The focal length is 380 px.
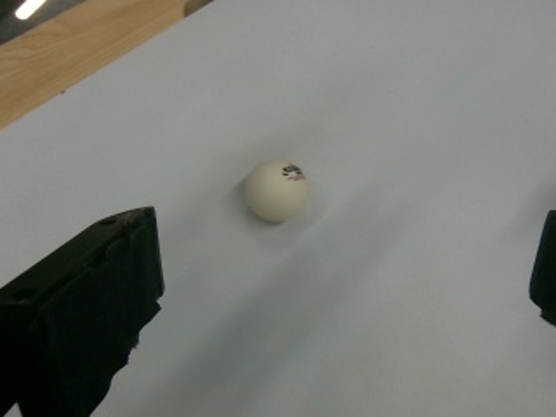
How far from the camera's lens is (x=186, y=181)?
0.270 meters

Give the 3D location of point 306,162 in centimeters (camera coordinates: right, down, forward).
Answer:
(2.2, -3.4, 27.5)

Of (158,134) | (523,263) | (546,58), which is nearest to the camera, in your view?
(523,263)

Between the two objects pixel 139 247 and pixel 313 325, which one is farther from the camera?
pixel 313 325

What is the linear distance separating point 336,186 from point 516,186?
5.37 inches

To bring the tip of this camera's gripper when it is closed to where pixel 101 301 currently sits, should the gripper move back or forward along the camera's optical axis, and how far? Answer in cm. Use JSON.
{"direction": "back", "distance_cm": 4.1}

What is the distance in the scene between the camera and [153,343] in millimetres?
229

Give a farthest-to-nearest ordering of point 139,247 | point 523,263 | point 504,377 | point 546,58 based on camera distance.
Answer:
point 546,58
point 523,263
point 504,377
point 139,247

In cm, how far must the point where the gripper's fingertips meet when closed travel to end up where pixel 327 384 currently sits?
14.4

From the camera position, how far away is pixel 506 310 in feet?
0.763

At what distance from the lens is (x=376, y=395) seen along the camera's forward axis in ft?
0.708

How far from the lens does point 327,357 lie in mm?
224

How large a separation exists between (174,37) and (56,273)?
30.0 cm

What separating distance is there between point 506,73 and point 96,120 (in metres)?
0.333

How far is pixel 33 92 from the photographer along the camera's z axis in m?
0.299

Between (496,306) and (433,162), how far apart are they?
4.33 inches

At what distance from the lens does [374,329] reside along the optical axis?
23.0 centimetres

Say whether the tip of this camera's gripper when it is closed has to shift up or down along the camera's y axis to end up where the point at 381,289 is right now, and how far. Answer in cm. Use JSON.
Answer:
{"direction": "down", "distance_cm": 4.5}

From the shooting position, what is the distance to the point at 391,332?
22.9 cm

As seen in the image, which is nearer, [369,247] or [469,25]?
[369,247]

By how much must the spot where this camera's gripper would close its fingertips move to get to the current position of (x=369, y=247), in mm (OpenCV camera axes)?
(42, 19, 138)

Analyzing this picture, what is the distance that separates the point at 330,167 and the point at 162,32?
185 millimetres

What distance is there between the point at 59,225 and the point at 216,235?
0.333ft

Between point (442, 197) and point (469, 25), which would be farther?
point (469, 25)

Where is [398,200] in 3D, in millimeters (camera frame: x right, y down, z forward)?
(87, -6, 263)

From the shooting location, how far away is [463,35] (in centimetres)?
32.3

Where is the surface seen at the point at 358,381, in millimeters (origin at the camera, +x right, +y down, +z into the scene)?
(48, 102, 219)
